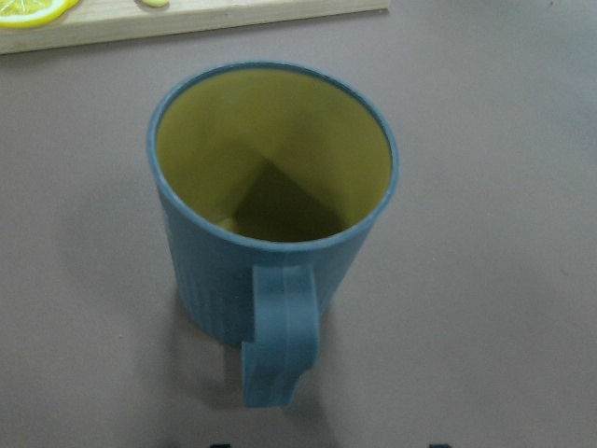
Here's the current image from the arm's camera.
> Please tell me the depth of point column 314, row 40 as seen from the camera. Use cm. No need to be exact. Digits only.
34
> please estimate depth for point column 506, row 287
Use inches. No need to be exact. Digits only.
9
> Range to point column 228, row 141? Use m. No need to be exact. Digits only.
0.19
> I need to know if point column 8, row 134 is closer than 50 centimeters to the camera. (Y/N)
Y
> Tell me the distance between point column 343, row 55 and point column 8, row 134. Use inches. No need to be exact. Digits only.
9
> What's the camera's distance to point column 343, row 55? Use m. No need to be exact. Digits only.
0.34
